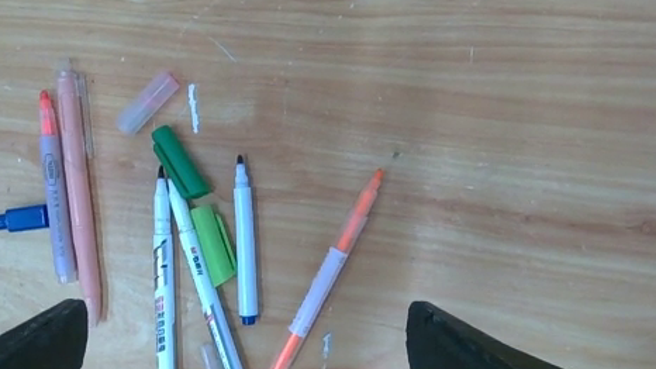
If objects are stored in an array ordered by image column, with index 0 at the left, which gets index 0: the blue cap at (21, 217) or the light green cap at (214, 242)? the blue cap
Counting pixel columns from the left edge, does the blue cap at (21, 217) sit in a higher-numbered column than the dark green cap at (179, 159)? no
